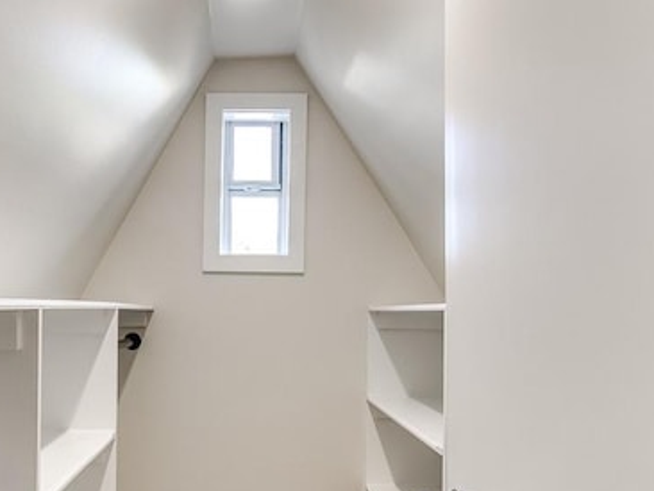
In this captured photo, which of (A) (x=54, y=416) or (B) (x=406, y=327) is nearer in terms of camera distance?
(A) (x=54, y=416)

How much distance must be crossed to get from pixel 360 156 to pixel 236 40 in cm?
69

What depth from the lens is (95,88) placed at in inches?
60.9

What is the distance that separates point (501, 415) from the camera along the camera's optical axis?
77 cm

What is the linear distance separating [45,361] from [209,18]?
1.35 metres

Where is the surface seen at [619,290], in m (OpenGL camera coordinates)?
(0.22, -0.04, -0.54)

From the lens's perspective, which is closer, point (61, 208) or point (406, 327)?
point (61, 208)

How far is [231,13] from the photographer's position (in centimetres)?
235

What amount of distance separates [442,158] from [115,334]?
3.65ft

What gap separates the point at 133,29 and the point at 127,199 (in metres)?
1.06

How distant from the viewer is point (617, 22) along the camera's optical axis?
55 cm

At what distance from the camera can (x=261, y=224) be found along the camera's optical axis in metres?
2.93

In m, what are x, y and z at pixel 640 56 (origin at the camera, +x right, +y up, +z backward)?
(0.23, 0.14, -0.52)

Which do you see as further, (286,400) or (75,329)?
(286,400)

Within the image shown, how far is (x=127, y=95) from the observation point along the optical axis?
1.82m

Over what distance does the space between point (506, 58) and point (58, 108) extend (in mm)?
1020

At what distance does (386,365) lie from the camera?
275 centimetres

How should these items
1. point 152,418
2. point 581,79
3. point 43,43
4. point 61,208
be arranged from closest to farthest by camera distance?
point 581,79, point 43,43, point 61,208, point 152,418

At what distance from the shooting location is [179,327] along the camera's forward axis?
271 cm

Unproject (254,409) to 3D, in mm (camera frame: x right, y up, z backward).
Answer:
(-314, -709, -2735)

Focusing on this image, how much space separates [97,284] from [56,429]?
860 mm

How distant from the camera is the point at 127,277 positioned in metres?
2.68

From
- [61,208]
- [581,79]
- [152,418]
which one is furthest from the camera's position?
[152,418]
